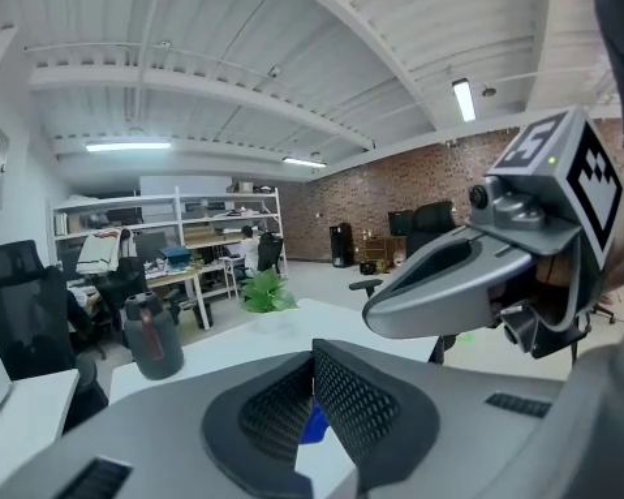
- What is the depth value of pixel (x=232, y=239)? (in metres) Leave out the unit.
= 3.28
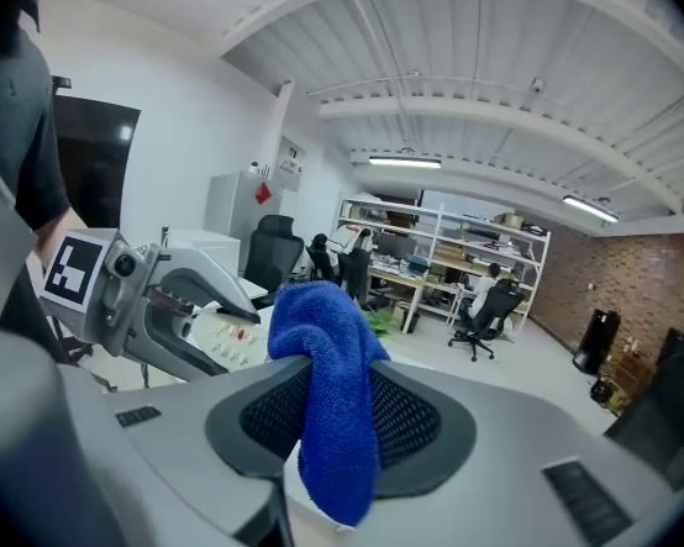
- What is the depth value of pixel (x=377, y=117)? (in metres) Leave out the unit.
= 2.13
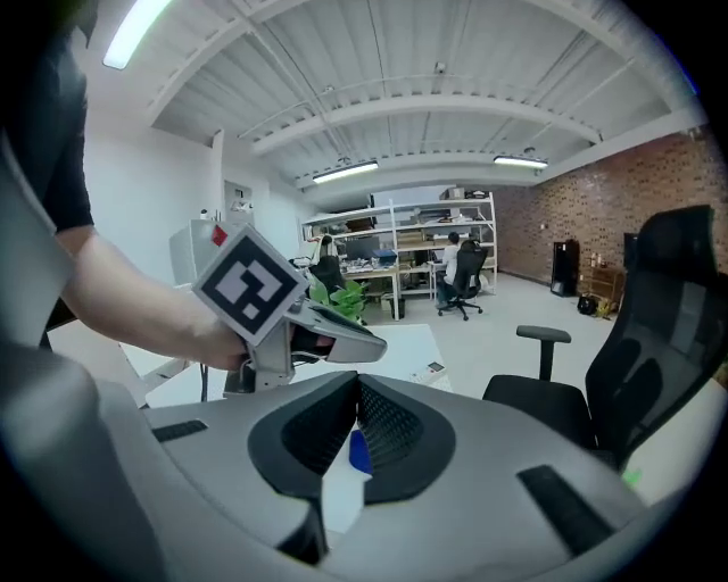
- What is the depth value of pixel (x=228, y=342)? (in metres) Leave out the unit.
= 0.12
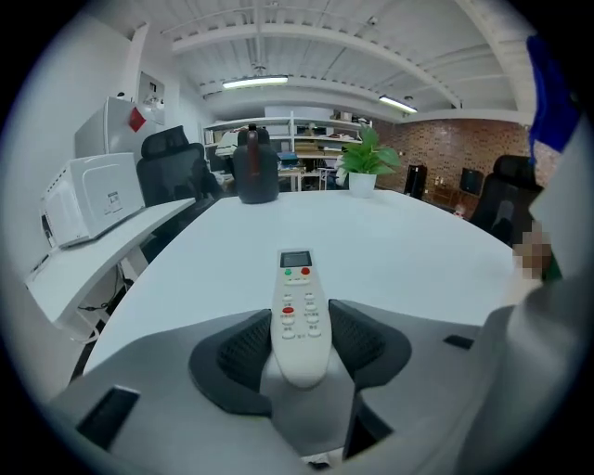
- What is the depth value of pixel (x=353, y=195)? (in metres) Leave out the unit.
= 0.48
